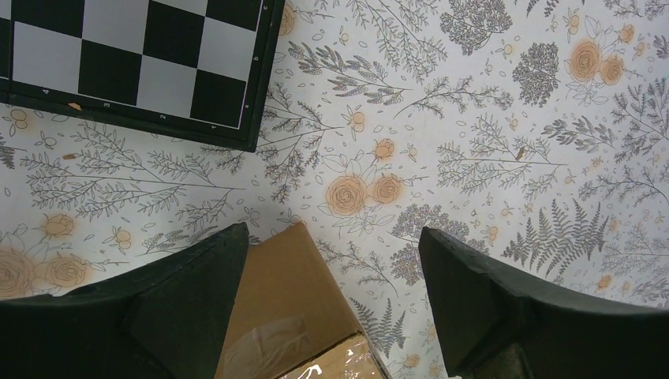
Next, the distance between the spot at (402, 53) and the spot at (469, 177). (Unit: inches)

Around 5.6in.

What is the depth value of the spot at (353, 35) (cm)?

Around 28.4cm.

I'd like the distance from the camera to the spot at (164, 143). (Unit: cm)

Around 26.7cm.

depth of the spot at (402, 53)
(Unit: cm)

Around 29.9cm.

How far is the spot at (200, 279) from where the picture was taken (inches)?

Around 4.0in.

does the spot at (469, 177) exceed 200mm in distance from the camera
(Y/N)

Y.

